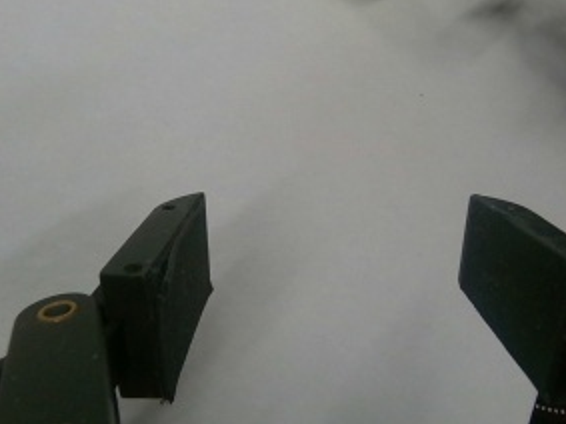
Which one is less deep in the scene, point [523, 267] or point [17, 37]? Point [523, 267].
Which one is less deep in the scene, point [129, 417] or point [307, 35]? Point [129, 417].
How far does the camera sit from point [173, 117] in cm? Round it. Roughly 17 centimetres.
